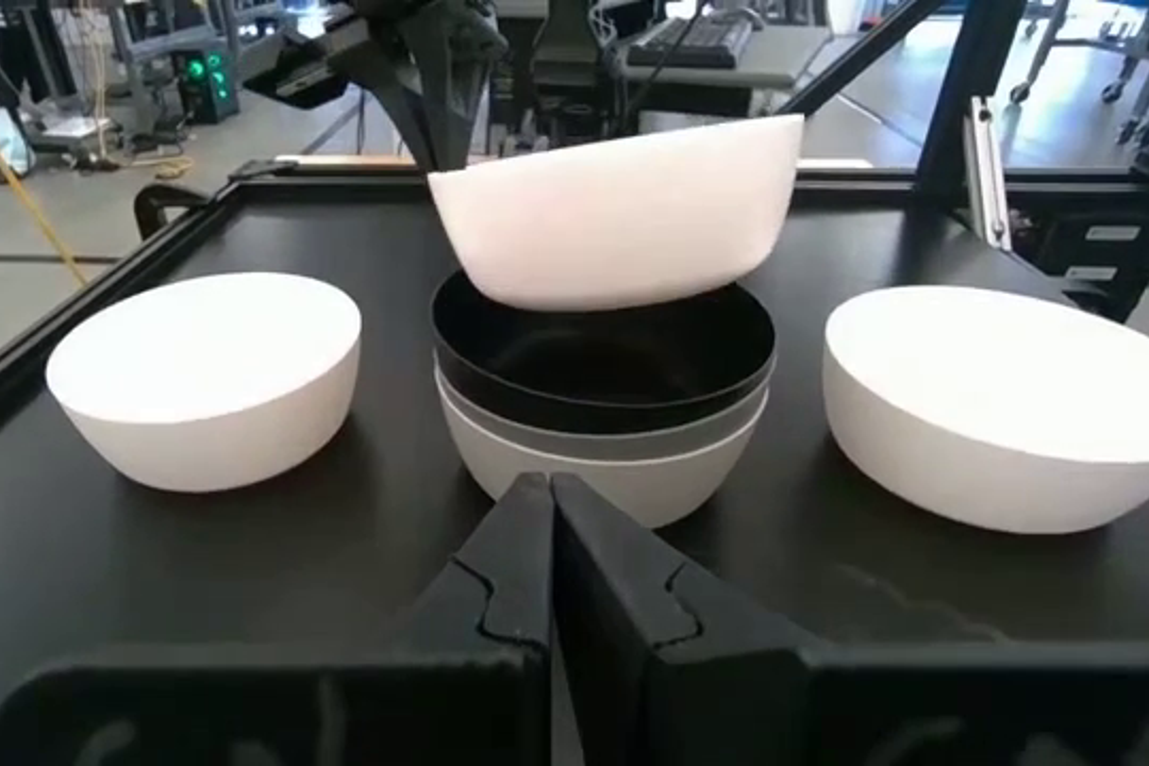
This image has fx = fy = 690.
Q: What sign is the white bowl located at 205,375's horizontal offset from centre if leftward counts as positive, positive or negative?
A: Positive.
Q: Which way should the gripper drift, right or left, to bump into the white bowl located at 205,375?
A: Left.
